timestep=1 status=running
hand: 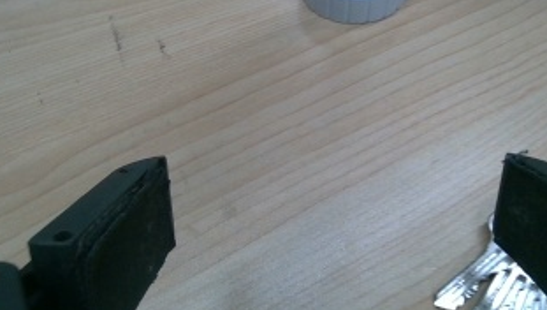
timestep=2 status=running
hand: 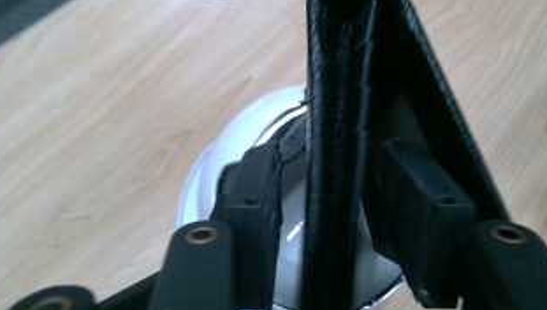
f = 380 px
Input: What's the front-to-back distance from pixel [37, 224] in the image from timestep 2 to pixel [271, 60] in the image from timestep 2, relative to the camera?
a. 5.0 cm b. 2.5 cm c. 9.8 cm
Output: a
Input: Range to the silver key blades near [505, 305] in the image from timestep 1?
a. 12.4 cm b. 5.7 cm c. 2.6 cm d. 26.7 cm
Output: a
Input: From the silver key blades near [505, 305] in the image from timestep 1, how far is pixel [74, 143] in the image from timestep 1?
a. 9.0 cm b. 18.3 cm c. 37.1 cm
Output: b
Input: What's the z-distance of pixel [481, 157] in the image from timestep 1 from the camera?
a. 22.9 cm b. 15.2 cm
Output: b
